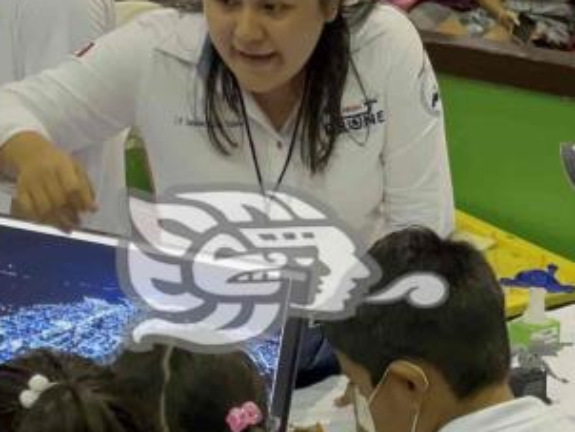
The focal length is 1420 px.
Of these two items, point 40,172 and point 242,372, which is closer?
point 242,372

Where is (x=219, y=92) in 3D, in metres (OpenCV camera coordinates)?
(-0.10, -0.18, 2.12)

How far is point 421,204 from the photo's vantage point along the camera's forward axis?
6.99 ft

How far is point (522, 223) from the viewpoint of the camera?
3269mm

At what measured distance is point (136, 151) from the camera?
3.75 metres

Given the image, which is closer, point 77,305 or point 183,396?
point 183,396

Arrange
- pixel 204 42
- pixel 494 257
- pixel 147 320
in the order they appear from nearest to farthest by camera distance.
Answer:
pixel 147 320
pixel 204 42
pixel 494 257

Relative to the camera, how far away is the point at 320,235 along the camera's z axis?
2083mm

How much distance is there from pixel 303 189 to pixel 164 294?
0.37 m

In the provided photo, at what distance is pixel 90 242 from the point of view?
1887mm

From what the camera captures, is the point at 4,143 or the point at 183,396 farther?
the point at 4,143

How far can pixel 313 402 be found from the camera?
7.22ft

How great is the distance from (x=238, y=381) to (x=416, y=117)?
2.61ft

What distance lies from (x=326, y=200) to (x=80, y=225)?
393 millimetres

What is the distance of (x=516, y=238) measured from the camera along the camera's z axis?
123 inches

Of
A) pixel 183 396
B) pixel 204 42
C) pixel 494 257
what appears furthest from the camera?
pixel 494 257

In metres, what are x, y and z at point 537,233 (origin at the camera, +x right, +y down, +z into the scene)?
(0.57, 0.04, 3.23)

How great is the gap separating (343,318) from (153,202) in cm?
62

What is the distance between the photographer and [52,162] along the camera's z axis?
193cm

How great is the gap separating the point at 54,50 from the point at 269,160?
0.54 m

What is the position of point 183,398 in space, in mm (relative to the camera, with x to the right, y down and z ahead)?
(-102, 179, 1389)

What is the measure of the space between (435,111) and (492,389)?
65cm

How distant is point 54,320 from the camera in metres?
1.89
